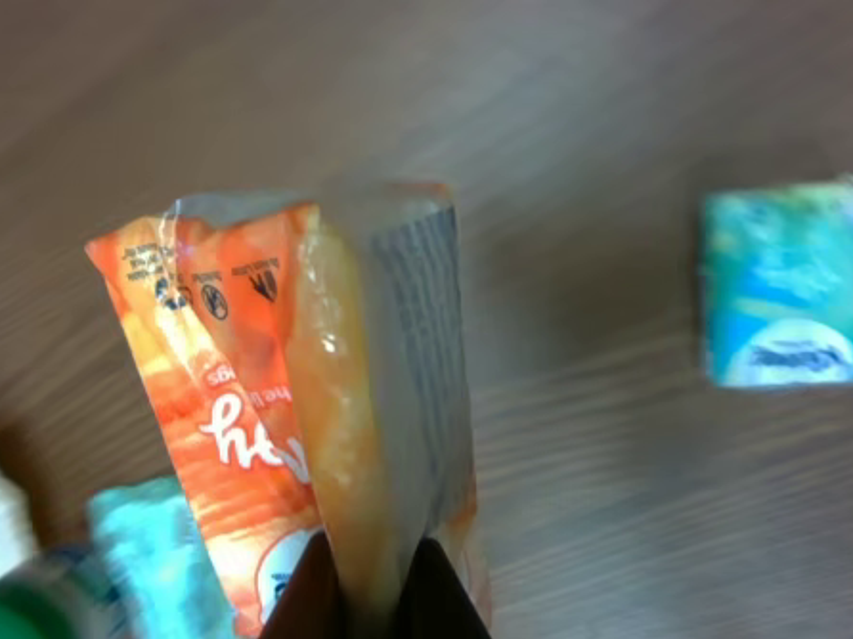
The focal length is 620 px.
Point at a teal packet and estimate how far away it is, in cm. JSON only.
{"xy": [788, 236], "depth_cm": 22.2}
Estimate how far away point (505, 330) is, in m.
0.282
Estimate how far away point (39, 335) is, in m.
0.347
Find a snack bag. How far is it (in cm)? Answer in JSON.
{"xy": [287, 293], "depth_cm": 6.7}
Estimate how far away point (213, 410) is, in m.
0.091
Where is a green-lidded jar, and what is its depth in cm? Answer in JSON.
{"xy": [31, 632], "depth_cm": 28.6}
